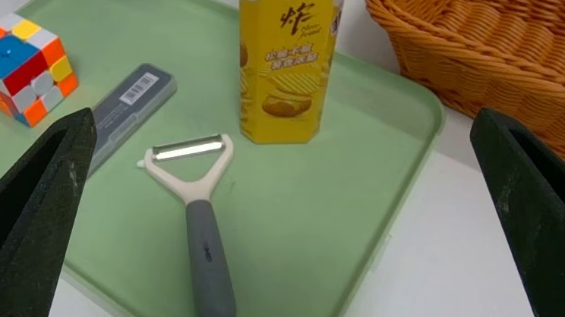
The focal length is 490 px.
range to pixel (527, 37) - 0.438 m
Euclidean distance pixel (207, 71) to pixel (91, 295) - 0.202 m
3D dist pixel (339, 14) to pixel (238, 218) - 0.148 m
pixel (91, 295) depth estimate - 0.303 m
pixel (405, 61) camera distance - 0.383 m
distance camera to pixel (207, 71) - 0.412 m
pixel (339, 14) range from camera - 0.281 m
